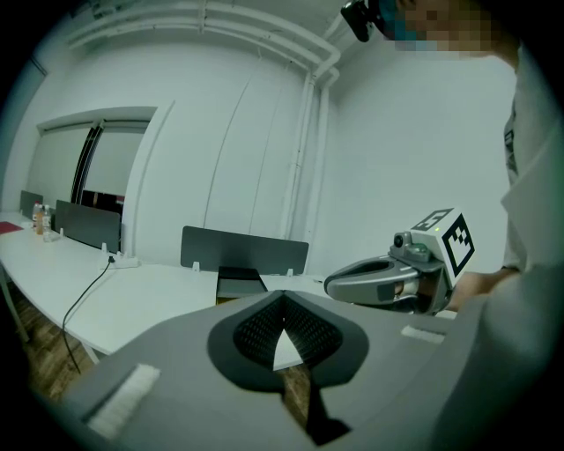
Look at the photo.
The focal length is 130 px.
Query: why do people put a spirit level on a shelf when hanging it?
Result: it shows whether the shelf is perfectly horizontal.
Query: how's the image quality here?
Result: a bit dim and soft, with a greenish tint
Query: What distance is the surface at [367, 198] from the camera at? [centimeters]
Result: 84.3 cm
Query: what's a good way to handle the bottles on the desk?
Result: grip one gently around the middle and keep it upright so it doesn't tip or spill.
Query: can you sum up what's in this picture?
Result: it's a wide fisheye view of a white room with long white desks and dark divider panels, with a person at the right holding a gripper device that has a marker cube on it.
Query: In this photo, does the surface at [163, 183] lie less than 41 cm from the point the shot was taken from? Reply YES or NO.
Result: NO
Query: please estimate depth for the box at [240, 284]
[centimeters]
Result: 53.4 cm
